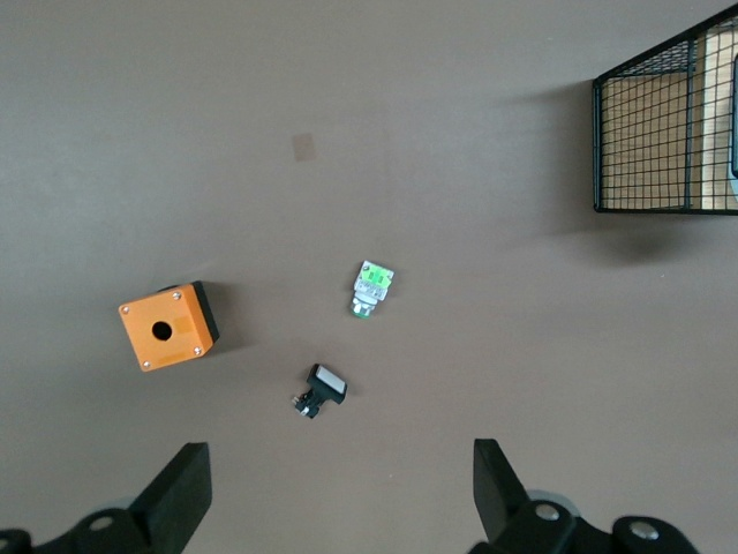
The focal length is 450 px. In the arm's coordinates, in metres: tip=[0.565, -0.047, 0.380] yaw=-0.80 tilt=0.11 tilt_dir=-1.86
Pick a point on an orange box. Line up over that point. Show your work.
Orange box: pixel (170, 323)
Going straight down, the gripper lands at: (346, 275)
Offset right in the picture ≈ -0.191 m
Offset up in the picture ≈ -0.037 m
Picture right, in the arm's axes = (cos(yaw), sin(yaw)) = (cos(-0.80), sin(-0.80)) = (0.697, -0.717)
Picture up, in the arm's axes = (-sin(yaw), cos(yaw)) = (0.717, 0.697)
Move = offset right × picture right + offset up × picture up = -0.191 × (0.697, -0.717) + (-0.037) × (0.717, 0.697) = (-0.160, 0.111) m
Target = tip + move = (0.565, -0.047) + (-0.160, 0.111) = (0.405, 0.064) m
Length of the move = √((-0.160)² + 0.111²) = 0.195 m
Lined up to begin with (within 0.02 m)? 0.195 ≥ 0.02, so no
